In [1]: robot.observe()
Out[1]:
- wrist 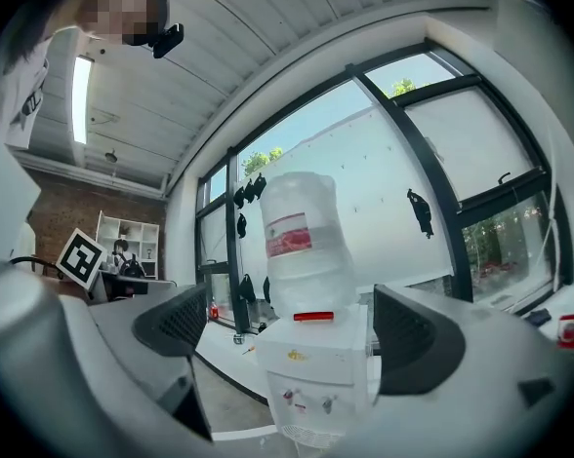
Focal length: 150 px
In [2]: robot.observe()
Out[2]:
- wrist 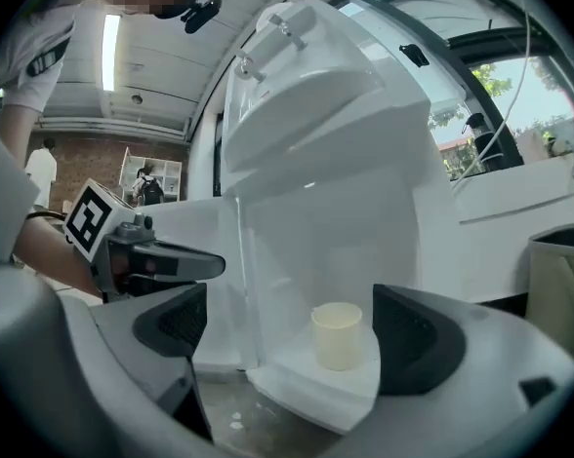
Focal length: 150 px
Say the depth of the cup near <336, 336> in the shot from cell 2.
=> 0.19 m
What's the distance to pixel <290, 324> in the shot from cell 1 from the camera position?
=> 0.42 m
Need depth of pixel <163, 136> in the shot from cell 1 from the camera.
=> 1.63 m
